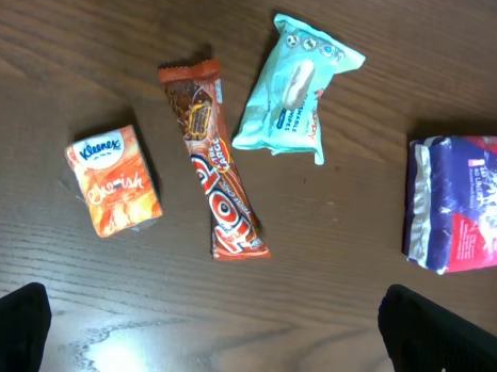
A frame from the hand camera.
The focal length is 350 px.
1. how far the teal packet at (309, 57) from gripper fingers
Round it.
10 in
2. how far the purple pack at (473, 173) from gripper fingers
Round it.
13 in
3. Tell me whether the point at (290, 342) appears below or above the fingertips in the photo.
below
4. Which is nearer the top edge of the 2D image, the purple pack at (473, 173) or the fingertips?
the purple pack at (473, 173)
